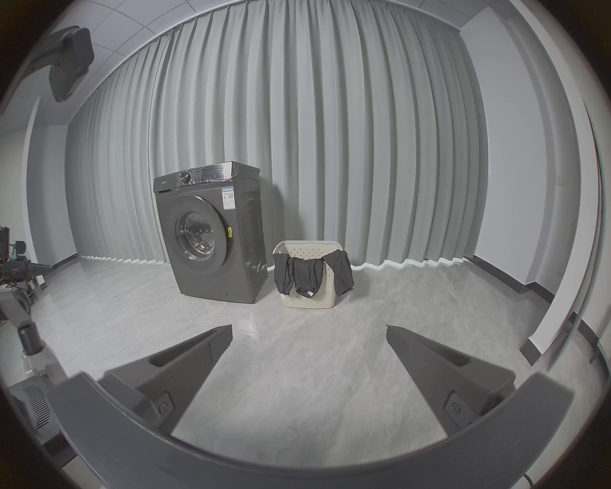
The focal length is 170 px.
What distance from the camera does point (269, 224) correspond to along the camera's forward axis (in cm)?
136.5

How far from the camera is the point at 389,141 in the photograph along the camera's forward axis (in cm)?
107.9

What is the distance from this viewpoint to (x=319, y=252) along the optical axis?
1.089 meters

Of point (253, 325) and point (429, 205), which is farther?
point (429, 205)

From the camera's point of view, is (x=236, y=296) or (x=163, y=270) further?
(x=163, y=270)

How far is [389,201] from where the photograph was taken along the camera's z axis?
1256 mm

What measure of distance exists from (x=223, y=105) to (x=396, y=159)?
155.7cm

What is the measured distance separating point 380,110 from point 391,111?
0.320ft

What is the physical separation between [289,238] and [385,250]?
874 millimetres

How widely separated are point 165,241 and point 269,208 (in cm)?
81.6

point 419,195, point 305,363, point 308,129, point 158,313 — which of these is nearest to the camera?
point 305,363

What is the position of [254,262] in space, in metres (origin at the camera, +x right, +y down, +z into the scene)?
(-0.329, 0.115, 1.027)

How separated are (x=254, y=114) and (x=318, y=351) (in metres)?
1.610

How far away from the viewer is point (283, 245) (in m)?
1.072

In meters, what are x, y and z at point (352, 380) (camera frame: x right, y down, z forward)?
(0.184, 0.538, 0.527)

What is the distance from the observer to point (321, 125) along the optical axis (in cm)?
110.3

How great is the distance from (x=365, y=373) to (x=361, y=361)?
0.197 feet

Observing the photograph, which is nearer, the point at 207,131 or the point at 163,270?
the point at 207,131

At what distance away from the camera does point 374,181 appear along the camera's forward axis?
4.107 ft

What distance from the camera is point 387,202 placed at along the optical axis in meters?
1.236

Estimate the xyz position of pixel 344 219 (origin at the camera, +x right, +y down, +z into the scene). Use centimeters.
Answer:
(32.6, -21.1, 135.5)

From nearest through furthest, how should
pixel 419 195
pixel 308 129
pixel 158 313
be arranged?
1. pixel 158 313
2. pixel 308 129
3. pixel 419 195

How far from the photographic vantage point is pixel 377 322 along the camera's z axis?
2.692 feet
